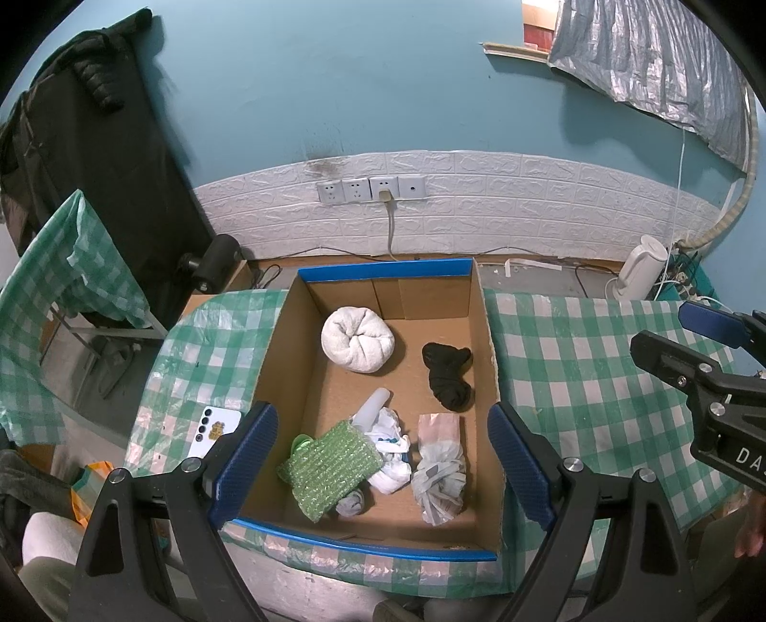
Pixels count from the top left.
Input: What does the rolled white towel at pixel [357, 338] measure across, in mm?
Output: Something like 88 mm.
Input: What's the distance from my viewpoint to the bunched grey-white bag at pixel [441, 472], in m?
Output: I'd estimate 0.252 m.
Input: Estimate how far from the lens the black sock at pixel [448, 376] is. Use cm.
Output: Its depth is about 32.1 cm.
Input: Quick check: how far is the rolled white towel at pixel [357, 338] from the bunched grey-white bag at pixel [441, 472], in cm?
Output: 18.2 cm
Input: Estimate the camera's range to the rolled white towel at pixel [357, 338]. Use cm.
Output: 35.4 cm from the camera.
